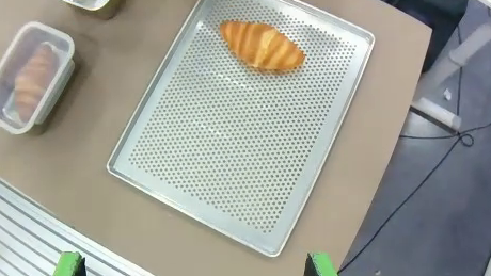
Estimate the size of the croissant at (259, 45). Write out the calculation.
Physical span: about 11.7 cm
Edges: (227, 43), (299, 49)
Span in pixels = sqrt((299 - 227)^2 + (49 - 43)^2) = 72 px
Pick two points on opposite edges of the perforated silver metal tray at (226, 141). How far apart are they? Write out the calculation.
Physical span: about 30.8 cm
Edges: (161, 65), (329, 149)
Span in pixels = sqrt((329 - 161)^2 + (149 - 65)^2) = 188 px
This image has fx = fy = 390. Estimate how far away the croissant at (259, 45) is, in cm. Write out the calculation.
Depth = focal length * physical span / span in pixels = 390 * 11.7 / 72 = 63.4 cm
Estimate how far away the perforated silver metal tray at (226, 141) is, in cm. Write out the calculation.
Depth = focal length * physical span / span in pixels = 390 * 30.8 / 188 = 63.9 cm
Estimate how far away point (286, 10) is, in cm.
63.4
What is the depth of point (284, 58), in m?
0.584
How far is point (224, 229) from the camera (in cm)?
58.0
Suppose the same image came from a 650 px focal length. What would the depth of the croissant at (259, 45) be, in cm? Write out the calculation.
Depth = focal length * physical span / span in pixels = 650 * 11.7 / 72 = 105.6 cm
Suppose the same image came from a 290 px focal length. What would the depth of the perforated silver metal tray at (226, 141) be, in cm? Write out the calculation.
Depth = focal length * physical span / span in pixels = 290 * 30.8 / 188 = 47.5 cm
